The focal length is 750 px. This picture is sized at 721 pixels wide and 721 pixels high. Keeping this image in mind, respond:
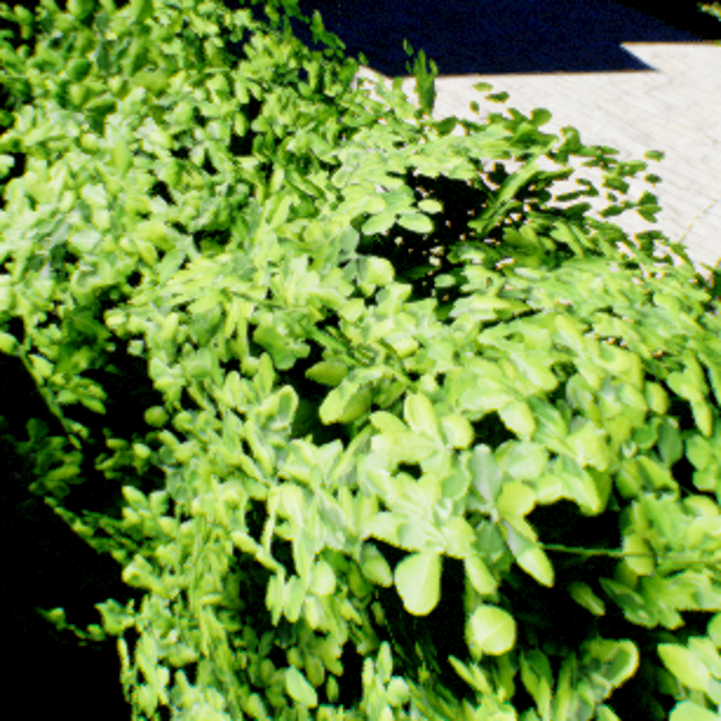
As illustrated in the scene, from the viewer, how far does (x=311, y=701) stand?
121 centimetres

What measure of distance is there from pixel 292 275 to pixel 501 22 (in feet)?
35.6

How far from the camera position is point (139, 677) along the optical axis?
10.0ft

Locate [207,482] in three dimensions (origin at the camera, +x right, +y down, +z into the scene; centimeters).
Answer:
(-37, 27, 192)

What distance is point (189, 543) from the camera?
194cm

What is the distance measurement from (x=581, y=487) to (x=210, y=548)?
1126mm

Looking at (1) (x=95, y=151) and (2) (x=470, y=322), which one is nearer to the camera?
(2) (x=470, y=322)

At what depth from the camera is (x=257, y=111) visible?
8.93 ft

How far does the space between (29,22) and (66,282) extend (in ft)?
2.27

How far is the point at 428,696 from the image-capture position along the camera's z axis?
1587 mm

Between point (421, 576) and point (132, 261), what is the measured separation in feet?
3.27

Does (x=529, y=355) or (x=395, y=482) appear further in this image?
(x=529, y=355)

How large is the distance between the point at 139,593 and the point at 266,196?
1.62m

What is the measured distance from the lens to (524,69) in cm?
923

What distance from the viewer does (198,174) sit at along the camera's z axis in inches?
58.2

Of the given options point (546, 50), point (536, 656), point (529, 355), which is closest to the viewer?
point (529, 355)

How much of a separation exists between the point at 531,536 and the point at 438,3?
442 inches

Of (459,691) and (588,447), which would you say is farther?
(459,691)

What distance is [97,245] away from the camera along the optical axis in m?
1.63

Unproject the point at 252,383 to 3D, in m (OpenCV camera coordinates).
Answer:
(-0.20, 0.03, 1.42)

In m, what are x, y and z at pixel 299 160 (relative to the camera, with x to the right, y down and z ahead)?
(-0.18, -0.59, 2.11)

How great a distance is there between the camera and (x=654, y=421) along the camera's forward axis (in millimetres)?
1244

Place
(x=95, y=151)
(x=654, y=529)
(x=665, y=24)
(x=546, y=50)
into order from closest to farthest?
(x=654, y=529), (x=95, y=151), (x=546, y=50), (x=665, y=24)
